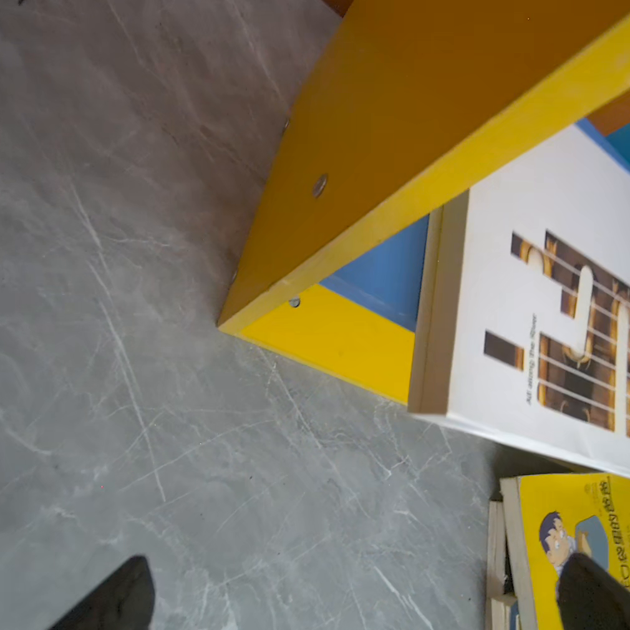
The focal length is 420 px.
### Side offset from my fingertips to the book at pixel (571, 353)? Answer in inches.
right 4.3 in

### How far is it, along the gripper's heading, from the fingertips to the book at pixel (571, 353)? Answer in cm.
12.2 cm

